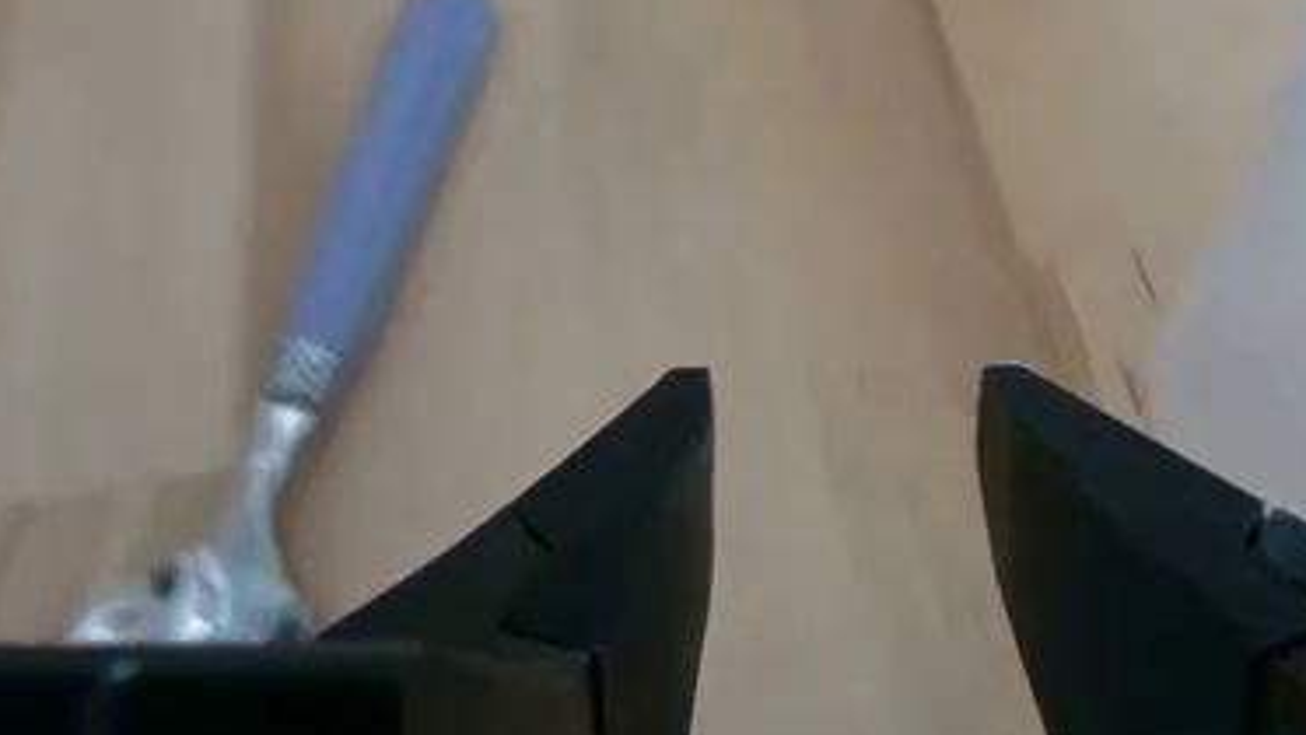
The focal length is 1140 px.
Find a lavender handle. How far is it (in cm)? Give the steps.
Location: (449, 19)
Opposite edges: (342, 172), (429, 207)
Size in pixels = sqrt((429 - 342)^2 + (207 - 172)^2) = 94 px
True size ≈ 1.7 cm
Distance from the camera = focal length * true size / size in pixels = 1140 * 1.7 / 94 = 20.6 cm
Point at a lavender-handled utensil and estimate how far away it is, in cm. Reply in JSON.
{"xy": [215, 596], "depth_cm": 15.8}
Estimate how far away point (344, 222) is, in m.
0.20
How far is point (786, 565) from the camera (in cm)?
17.7
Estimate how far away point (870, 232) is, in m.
0.21
